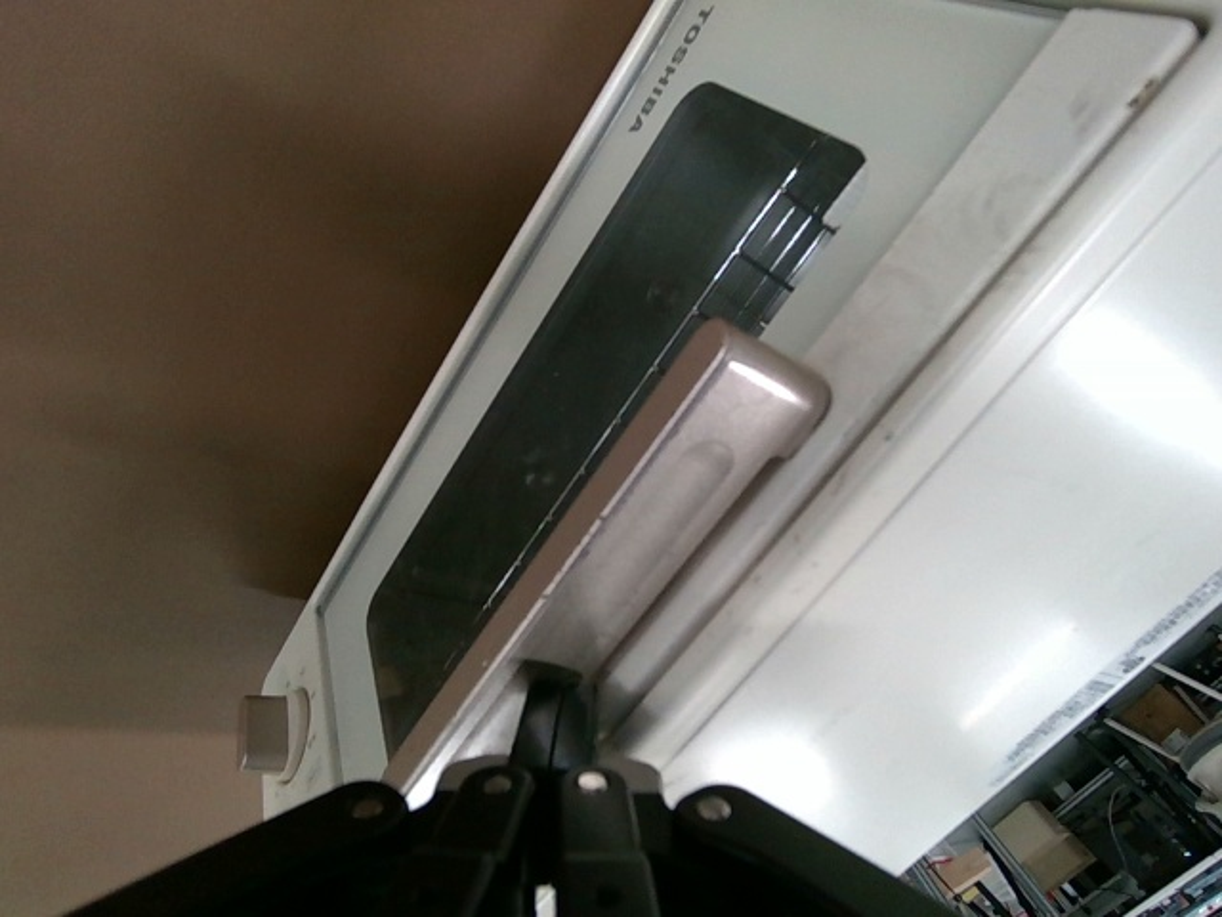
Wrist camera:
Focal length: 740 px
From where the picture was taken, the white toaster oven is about 13 centimetres away.
